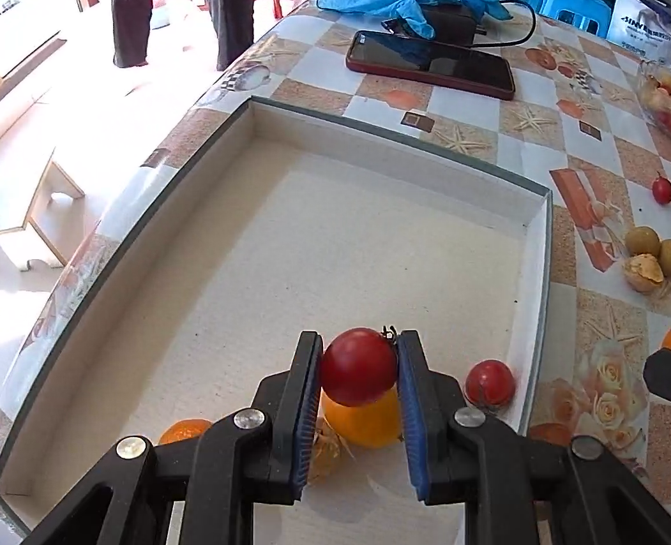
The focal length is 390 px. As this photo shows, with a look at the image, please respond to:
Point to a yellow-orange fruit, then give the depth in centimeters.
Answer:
(364, 423), 14.7 centimeters

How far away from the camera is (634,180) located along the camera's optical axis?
0.870 feet

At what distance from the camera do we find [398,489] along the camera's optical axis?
6.18 inches

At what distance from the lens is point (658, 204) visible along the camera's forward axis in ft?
0.83

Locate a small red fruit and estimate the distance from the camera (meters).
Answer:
(359, 367), 0.107 meters

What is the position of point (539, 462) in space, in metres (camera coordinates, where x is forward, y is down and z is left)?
(0.065, 0.039, -0.040)

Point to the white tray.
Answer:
(265, 257)

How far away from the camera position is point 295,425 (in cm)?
7.8

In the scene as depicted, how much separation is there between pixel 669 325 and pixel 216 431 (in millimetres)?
282

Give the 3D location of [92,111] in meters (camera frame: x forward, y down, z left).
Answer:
(1.155, -0.570, 0.904)

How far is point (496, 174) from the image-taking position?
0.22 metres

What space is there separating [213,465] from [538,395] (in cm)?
17.7

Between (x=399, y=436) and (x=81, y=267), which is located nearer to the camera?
(x=399, y=436)

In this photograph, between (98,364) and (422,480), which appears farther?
(98,364)

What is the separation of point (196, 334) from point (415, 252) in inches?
5.07

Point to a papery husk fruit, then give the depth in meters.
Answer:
[329, 452], 0.145 meters

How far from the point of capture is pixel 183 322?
0.20 metres

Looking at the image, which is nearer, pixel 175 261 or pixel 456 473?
pixel 456 473

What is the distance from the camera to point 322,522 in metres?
0.15

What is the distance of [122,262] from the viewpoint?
0.599 feet

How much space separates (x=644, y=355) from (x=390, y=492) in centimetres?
17.9
